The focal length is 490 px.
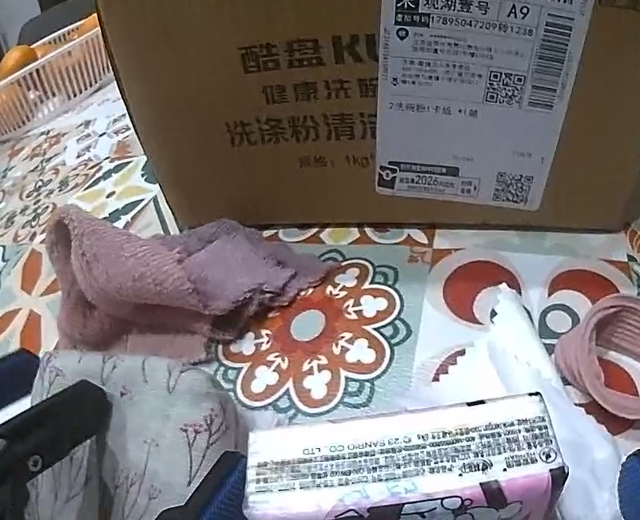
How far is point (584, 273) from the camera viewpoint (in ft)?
0.62

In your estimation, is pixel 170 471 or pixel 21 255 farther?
pixel 21 255

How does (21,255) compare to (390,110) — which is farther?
(21,255)

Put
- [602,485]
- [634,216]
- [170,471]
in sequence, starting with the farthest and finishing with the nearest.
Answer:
1. [634,216]
2. [170,471]
3. [602,485]

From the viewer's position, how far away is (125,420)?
0.14 metres

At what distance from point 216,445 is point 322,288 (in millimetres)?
93

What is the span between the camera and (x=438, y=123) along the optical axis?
0.19 meters

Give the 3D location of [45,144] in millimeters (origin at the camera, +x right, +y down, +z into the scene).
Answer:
(-297, -127, 457)

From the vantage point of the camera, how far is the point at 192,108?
20.7 cm

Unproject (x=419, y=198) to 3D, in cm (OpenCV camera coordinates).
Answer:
(4.3, -2.8, 21.6)

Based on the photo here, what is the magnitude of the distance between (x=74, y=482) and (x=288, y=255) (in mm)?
135

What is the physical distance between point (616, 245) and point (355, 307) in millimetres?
124

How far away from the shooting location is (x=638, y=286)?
0.587 ft

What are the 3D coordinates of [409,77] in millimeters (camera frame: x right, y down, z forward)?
(31, -70, 177)

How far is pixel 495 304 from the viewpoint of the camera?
7.39 inches

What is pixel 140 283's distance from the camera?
182mm

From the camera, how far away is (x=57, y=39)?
2.097 ft

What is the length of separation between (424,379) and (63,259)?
0.16 m

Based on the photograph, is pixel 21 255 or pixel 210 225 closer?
pixel 210 225

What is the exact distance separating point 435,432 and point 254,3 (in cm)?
15.9

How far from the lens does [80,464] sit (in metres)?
0.14

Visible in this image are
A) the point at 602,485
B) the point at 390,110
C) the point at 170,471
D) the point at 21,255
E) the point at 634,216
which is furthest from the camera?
the point at 21,255

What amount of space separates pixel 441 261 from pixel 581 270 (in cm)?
6.2
